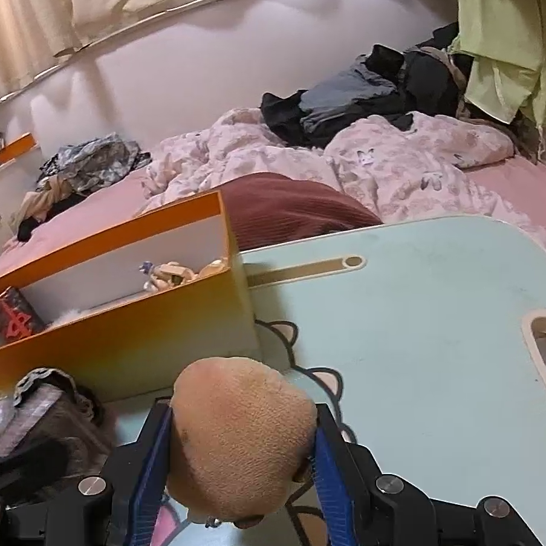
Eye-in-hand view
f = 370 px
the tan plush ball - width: 42 mm.
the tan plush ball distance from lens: 101 mm.
